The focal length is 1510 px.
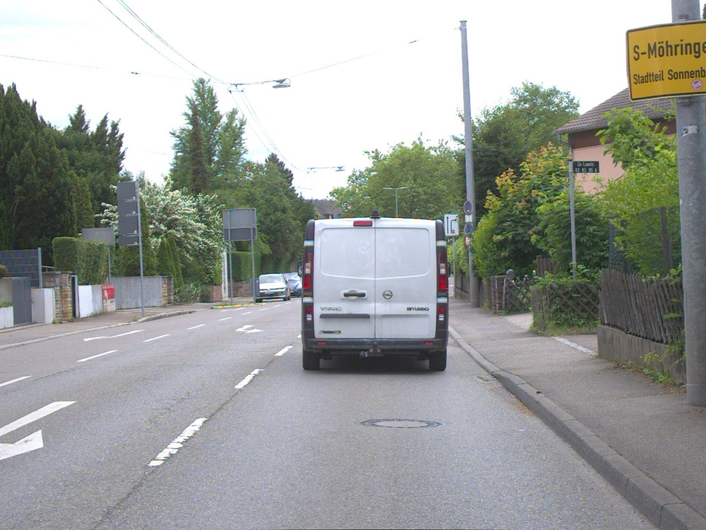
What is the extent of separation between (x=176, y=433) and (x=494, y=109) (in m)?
34.6

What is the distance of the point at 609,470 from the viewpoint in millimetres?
10058

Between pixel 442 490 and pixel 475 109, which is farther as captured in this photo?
pixel 475 109

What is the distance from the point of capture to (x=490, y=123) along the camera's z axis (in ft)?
153

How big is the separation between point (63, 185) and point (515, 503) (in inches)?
1594

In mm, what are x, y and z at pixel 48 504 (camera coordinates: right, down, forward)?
(-1818, 1417, 9059)

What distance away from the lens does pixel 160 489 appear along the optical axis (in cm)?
948

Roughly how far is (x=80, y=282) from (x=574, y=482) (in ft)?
115

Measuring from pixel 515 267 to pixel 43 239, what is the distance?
1688cm

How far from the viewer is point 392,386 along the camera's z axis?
55.3ft

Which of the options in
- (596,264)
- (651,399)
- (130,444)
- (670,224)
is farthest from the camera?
(596,264)

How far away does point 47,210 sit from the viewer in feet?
160

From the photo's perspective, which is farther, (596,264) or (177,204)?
(177,204)

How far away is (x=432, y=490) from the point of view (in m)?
9.45

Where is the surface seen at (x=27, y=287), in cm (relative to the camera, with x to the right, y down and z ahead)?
(-841, 57, 3920)

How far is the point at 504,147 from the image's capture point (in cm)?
4518

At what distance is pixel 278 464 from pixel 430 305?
7.72 metres

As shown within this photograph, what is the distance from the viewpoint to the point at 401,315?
18106 millimetres

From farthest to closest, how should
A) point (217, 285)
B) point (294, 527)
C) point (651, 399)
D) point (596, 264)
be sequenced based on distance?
point (217, 285) > point (596, 264) > point (651, 399) > point (294, 527)

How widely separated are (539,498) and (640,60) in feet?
15.8

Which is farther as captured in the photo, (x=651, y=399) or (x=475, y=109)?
(x=475, y=109)

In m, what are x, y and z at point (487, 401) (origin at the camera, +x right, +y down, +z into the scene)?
(1.35, 1.36, 15.16)

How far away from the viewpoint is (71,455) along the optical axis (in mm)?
11217
